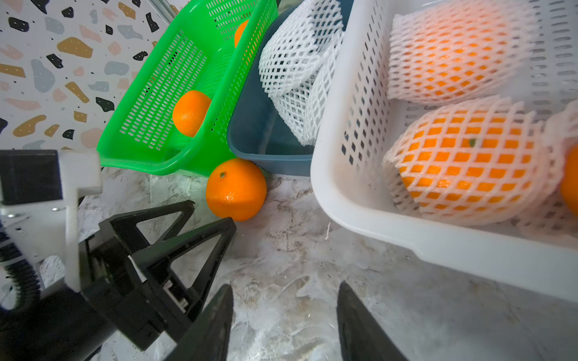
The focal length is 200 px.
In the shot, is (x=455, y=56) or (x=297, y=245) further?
(x=297, y=245)

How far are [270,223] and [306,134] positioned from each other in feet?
0.357

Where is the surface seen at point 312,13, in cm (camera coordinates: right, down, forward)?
(2.9, -15.6, 20.5)

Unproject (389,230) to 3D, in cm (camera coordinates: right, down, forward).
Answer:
(5.1, 2.3, 10.0)

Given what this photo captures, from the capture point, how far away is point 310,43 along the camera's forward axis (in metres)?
0.206

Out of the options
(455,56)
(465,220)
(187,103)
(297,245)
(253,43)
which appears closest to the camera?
(465,220)

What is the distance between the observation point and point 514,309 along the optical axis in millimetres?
141

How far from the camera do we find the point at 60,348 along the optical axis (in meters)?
0.129

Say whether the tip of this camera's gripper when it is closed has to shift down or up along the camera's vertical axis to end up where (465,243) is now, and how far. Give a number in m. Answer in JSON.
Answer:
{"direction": "up", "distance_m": 0.025}

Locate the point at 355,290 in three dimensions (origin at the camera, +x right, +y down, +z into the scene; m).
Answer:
(0.065, 0.095, 0.185)

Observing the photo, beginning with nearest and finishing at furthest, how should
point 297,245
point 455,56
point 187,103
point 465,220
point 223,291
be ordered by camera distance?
point 223,291 → point 465,220 → point 455,56 → point 297,245 → point 187,103

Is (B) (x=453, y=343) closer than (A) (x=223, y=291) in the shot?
No

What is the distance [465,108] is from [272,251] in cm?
20.9

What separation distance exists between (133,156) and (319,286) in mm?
368

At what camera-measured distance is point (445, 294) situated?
15.8 cm

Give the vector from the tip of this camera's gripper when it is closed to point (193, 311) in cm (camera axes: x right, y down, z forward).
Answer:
(-6.9, 4.2, 5.7)

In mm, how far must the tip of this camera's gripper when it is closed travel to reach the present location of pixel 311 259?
123

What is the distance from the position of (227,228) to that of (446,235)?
6.00 inches

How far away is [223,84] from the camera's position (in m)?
0.231

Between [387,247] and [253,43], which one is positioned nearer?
[387,247]

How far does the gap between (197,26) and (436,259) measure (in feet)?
1.814

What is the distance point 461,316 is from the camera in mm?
150

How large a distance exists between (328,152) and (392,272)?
0.124 metres

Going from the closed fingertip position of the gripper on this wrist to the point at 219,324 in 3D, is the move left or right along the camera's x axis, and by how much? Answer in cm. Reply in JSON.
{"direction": "left", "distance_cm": 2.5}

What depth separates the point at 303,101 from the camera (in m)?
0.242

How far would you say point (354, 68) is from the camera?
15.4 cm

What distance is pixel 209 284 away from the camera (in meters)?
0.164
